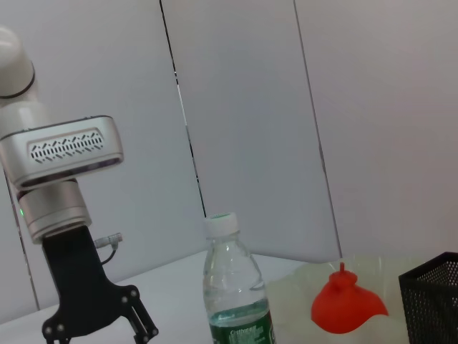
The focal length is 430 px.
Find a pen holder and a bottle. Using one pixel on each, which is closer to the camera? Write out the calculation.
Pen holder: at (434, 300), depth ≈ 33.1 cm
Bottle: at (233, 289), depth ≈ 39.0 cm
Depths: 33.1 < 39.0
Closer to the camera: pen holder
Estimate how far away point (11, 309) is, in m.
0.815
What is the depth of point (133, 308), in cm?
42.7
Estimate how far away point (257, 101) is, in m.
0.819
